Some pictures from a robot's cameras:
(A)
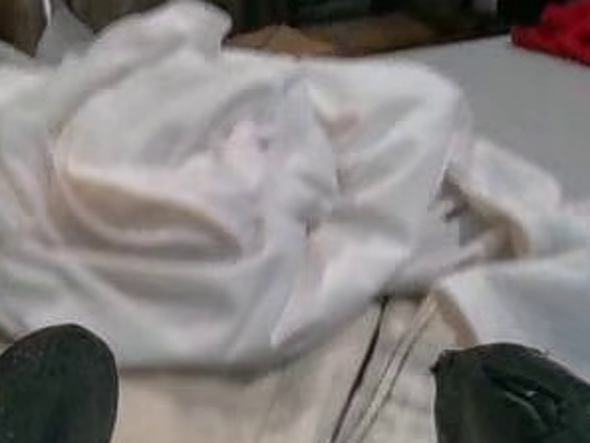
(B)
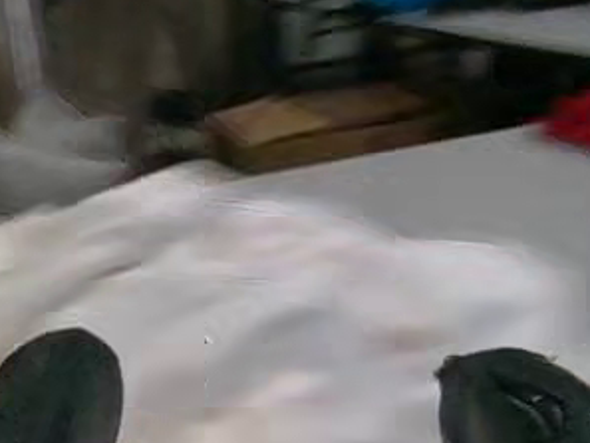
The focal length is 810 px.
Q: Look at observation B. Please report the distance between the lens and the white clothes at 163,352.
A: 21.4 cm
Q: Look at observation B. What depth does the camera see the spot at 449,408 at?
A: 10.2 cm
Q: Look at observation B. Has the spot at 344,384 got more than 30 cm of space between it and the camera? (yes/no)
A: no
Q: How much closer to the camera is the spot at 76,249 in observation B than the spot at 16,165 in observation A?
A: 4.5 cm
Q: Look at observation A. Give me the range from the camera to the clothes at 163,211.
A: 27.3 cm
